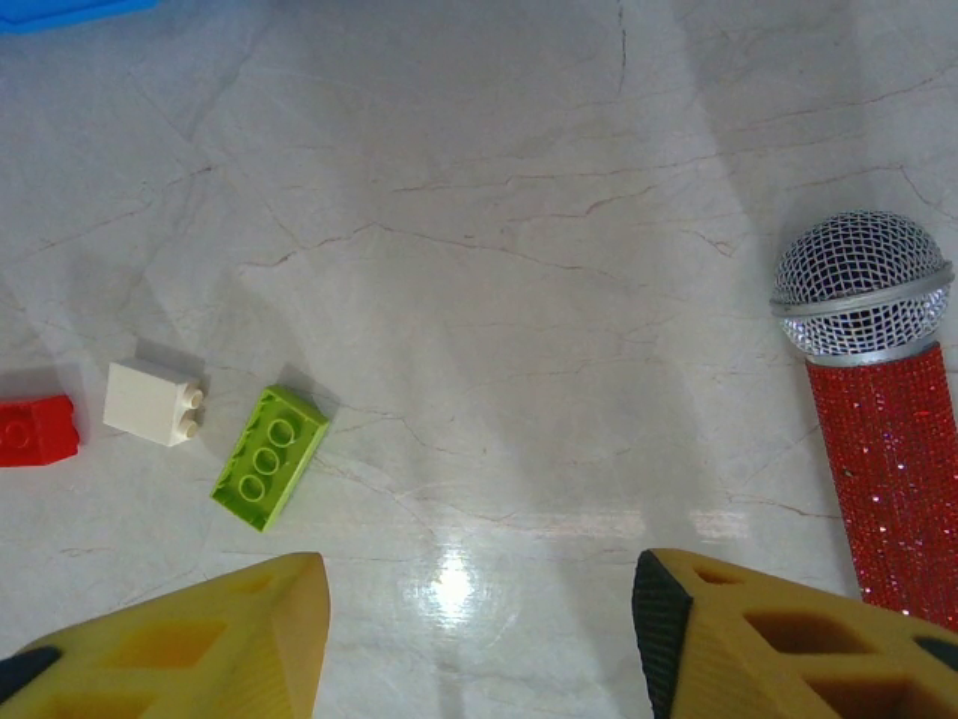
Query: Poking the white lego at pixel (153,403) so it moves away from the image's vertical centre line: left or right side?
Result: right
Query: Would a stick that only spans the distance from the camera to the red glittery microphone be long enough to touch the red lego at pixel (33,430) from the camera?
Result: no
Query: If someone at the camera is told to take the leftmost of the two, which do they pick, the red glittery microphone or the white lego at pixel (153,403)?
Result: the white lego
Query: If someone behind the camera can't find the green lego at pixel (268,457), should I say check to the left or right of the red lego at pixel (33,430)?
Result: right
Query: Facing the camera, which way do I nudge the green lego at pixel (268,457) so it gets nearer the red glittery microphone, my right or left?
Result: left
